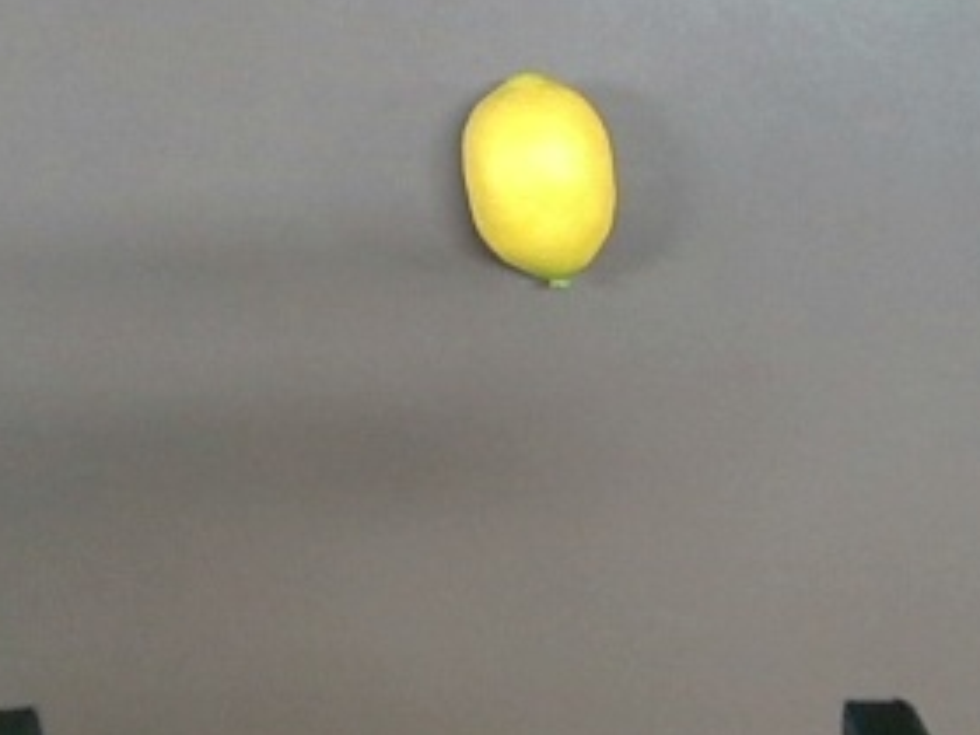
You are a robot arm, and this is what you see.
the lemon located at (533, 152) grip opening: 6.1cm.
